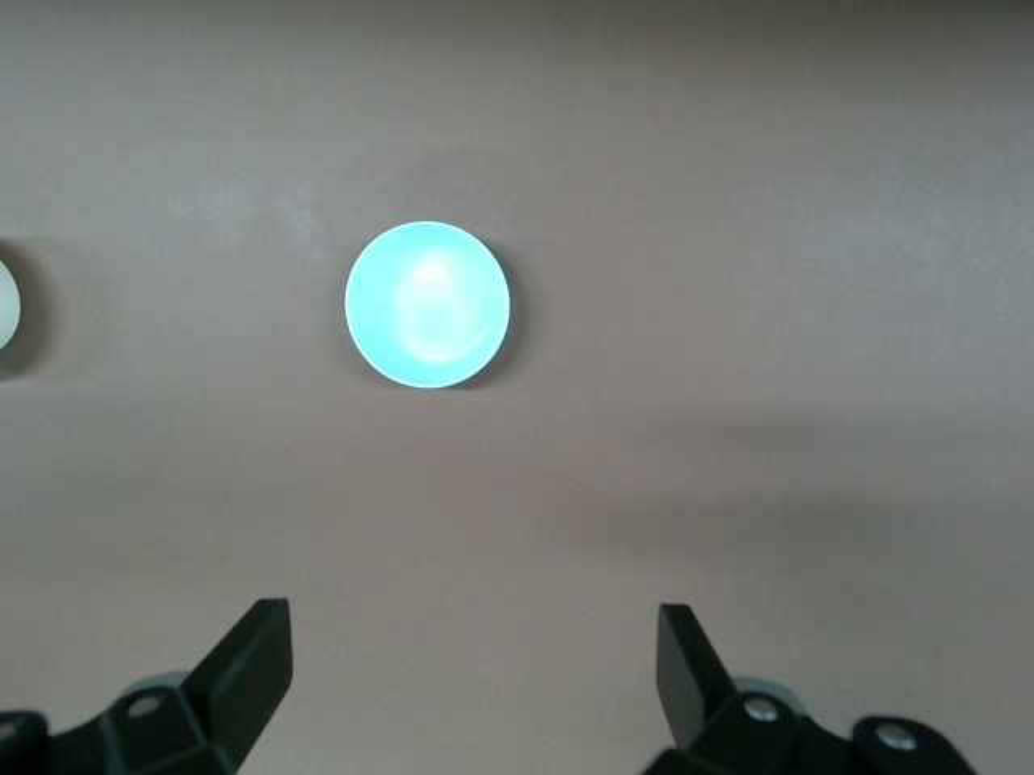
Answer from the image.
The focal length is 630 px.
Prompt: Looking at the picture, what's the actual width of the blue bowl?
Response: Around 12.5 cm

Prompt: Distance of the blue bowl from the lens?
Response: Around 48.8 cm

